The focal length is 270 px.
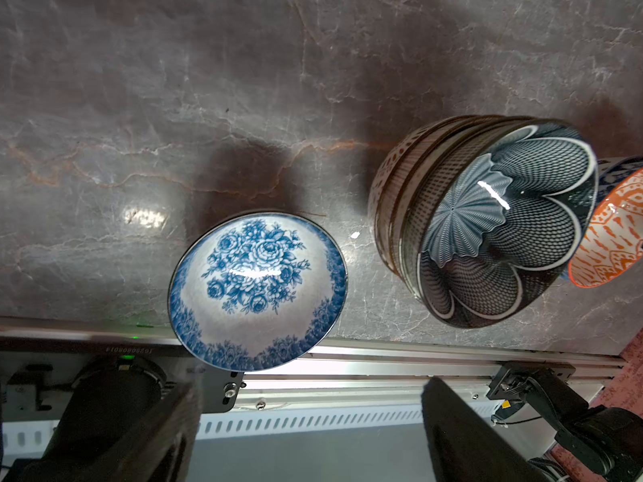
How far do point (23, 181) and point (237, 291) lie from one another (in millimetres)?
145

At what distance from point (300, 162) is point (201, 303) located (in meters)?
0.121

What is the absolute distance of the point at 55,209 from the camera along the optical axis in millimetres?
164

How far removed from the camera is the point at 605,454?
14.01 inches

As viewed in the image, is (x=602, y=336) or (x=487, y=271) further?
(x=602, y=336)

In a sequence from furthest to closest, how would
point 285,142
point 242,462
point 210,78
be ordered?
point 242,462 > point 285,142 > point 210,78

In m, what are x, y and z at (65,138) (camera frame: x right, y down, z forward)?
(-0.151, -0.056, 0.152)

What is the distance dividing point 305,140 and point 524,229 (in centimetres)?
16.1

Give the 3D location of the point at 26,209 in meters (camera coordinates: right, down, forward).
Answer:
(-0.183, -0.018, 0.159)

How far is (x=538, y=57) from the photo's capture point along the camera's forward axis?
23.7cm

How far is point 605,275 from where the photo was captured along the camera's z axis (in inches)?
11.58

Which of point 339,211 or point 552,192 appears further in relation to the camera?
point 339,211

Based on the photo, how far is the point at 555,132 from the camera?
14.0cm

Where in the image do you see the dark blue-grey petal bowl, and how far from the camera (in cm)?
(511, 233), 19.4 cm

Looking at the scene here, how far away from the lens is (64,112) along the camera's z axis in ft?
0.482

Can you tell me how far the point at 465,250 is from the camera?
202 millimetres

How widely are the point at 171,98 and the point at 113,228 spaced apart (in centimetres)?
9.2

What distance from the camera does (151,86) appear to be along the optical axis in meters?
0.156
